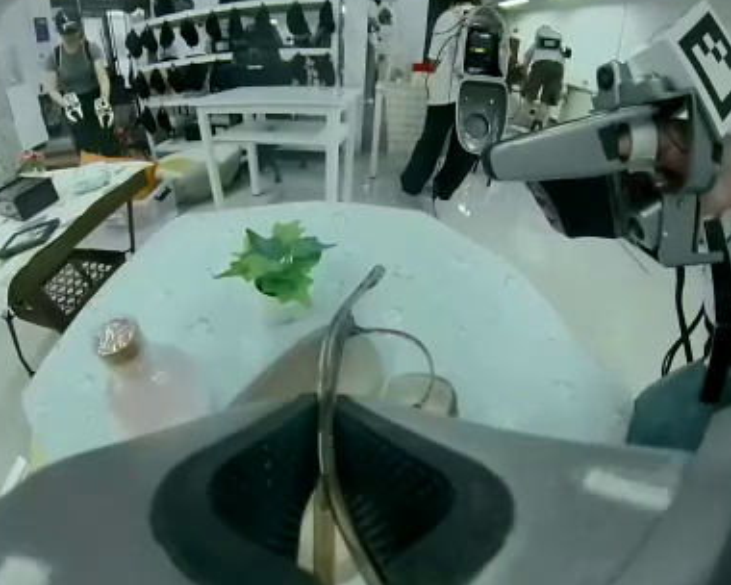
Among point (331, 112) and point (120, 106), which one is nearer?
point (331, 112)

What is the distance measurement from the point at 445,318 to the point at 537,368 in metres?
0.111

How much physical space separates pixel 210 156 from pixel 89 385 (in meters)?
1.446

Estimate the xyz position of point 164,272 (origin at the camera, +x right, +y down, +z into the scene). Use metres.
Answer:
(-0.261, -0.021, 0.324)

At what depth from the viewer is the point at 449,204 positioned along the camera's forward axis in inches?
81.83

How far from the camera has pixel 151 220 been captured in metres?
1.399

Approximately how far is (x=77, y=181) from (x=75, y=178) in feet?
0.095

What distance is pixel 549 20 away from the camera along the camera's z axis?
3005 mm

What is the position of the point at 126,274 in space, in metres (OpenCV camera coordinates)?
(-0.318, -0.016, 0.311)

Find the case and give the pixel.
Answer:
(277,381)

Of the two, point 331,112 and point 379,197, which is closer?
point 331,112

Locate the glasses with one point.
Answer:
[362, 335]

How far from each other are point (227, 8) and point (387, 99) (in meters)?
1.489

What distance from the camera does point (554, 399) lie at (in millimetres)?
265

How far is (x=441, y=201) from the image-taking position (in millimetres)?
2105

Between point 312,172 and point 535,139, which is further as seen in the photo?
point 312,172

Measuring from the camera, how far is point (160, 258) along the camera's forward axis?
34.1cm

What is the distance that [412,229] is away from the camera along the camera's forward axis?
45.7 centimetres

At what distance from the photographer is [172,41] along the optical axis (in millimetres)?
1567
